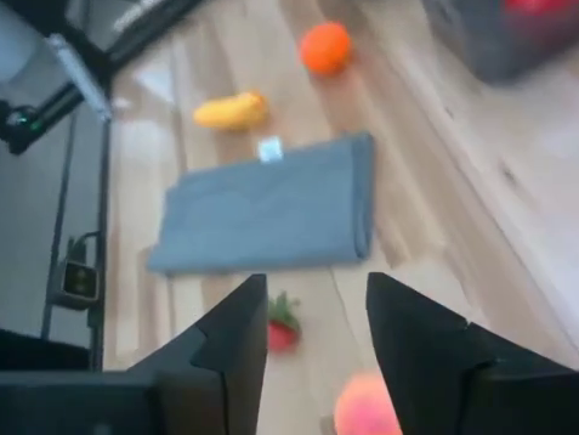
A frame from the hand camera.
Prompt: In this picture, how far from the camera is point (259,52)? Roughly is fine. Use a full sentence.
Response: Judging by eye, point (259,52) is 20 inches from the camera.

Prompt: In this picture, how far from the camera is point (216,332)? Roughly is fine. Use a full sentence.
Response: Judging by eye, point (216,332) is 3 inches from the camera.

Prompt: In this picture, how far from the camera is point (153,169)? Roughly is fine. Use a full sentence.
Response: Judging by eye, point (153,169) is 20 inches from the camera.

